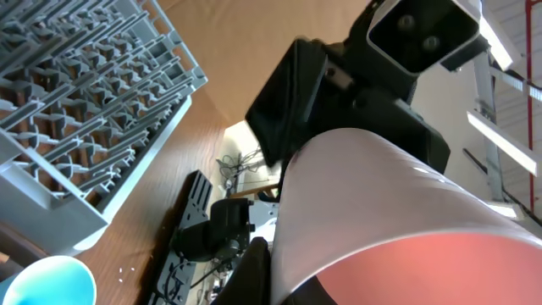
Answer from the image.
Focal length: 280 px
[request] Estimate the real-world distance between the surface at 196,183 and the surface at 479,161. Answer in a sentence.
[reply] My estimate is 4657 millimetres.
[request] Does the camera see the surface at 492,76 from a shorter distance than the surface at 93,218? Write 1 for yes and 0 for no.
[reply] 0
[request] How much distance separates the camera from the surface at 170,167? Tell me briefly.
[reply] Roughly 599 millimetres from the viewpoint.
[request] Please tell me the depth of the surface at 479,161 as seen from the camera. Answer in a sentence.
[reply] The depth is 4004 millimetres.
[request] Check: the surface at 196,183 nearer than 900 millimetres to camera? Write 1 for yes and 0 for no.
[reply] 1
[request] Depth-wise, which is further back, the surface at 500,57 or the surface at 504,265? Answer in a sentence.
[reply] The surface at 500,57 is more distant.
[request] Can you estimate how far the surface at 170,167 is from the surface at 504,265? Tell me briefly.
[reply] Looks like 595 millimetres.
